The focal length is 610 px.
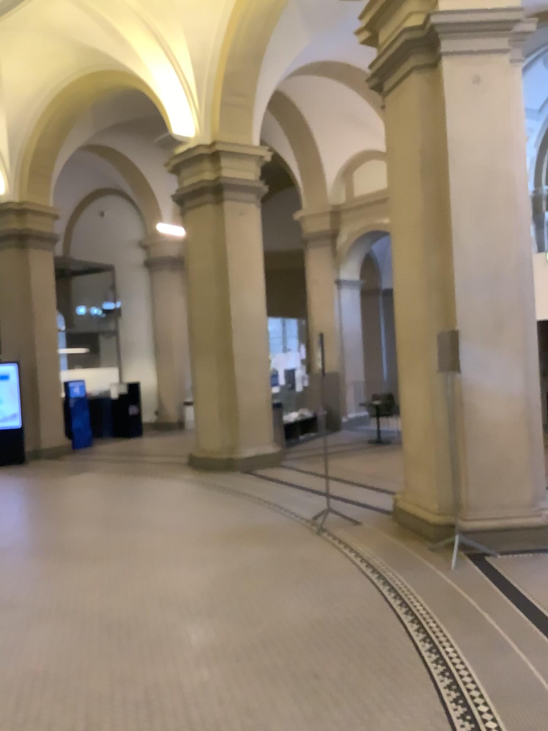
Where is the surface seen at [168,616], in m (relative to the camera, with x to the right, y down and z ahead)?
(-0.65, 1.61, 3.81)

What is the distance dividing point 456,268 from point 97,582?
3.65 m

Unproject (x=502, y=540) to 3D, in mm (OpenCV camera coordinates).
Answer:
(1816, 1440, 4855)

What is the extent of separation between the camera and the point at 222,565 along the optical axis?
15.2 feet

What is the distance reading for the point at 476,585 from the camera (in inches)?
160

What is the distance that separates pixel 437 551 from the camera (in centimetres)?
475

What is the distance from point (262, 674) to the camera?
3.09 m

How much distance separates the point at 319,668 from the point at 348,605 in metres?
0.76

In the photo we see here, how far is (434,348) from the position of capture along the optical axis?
4.89m

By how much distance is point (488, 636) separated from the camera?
3354 mm

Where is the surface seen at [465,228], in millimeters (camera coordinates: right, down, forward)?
(1564, -1048, 4988)

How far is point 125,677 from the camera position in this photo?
10.3 ft

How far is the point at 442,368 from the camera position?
480 cm

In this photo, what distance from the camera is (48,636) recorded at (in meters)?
3.63
